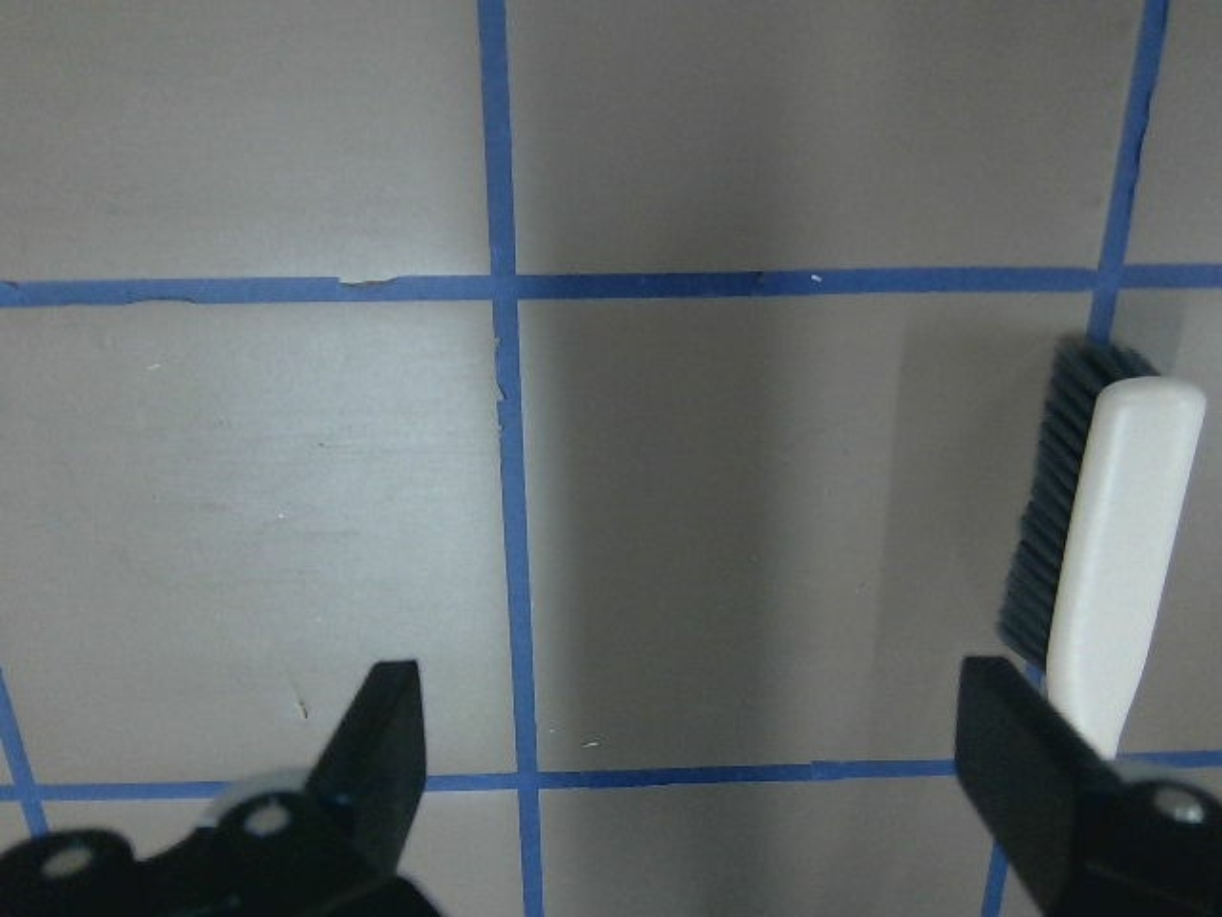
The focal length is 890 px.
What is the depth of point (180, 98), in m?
0.325
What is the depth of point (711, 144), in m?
0.337
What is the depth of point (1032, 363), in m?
0.371
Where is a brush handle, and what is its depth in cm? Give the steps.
Pixel: (1138, 453)
Endpoints: (1067, 551), (1165, 574)
Span in the image = sqrt((1165 - 1067)**2 + (574 - 551)**2) = 101 px
Actual span ~ 4.1 cm
Distance from the camera = focal length * actual span / span in the image = 890 * 4.1 / 101 = 36.1 cm
